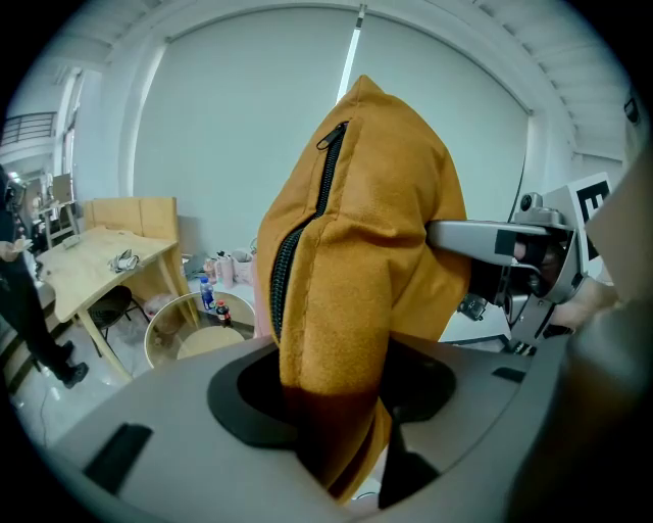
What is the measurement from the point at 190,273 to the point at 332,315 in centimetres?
131.1

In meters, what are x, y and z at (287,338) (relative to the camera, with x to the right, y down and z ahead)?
(-0.021, 0.040, 0.071)

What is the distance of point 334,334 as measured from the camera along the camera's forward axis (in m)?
0.072

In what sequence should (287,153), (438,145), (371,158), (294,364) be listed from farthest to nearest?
(287,153)
(438,145)
(371,158)
(294,364)

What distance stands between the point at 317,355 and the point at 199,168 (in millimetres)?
1309

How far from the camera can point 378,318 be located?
3.14 inches

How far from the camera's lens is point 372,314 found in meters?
0.079

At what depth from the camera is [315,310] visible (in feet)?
0.246

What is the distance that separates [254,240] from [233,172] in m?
0.483

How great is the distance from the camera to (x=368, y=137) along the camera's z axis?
10.1 centimetres

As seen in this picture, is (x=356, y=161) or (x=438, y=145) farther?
(x=438, y=145)

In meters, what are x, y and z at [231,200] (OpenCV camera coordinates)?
(-0.658, -0.392, 0.898)

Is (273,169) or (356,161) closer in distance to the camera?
(356,161)

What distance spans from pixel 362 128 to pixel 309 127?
3.051 feet

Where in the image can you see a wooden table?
[92, 254]

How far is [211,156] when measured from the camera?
75.7 centimetres

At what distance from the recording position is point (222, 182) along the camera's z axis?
0.841m

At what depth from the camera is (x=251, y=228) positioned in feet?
3.244
